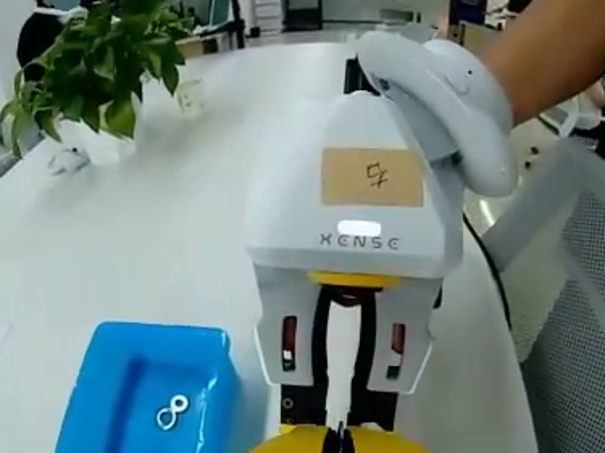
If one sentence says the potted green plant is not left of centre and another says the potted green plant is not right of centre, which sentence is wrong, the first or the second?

The first

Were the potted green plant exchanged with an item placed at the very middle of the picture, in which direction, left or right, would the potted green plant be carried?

Right

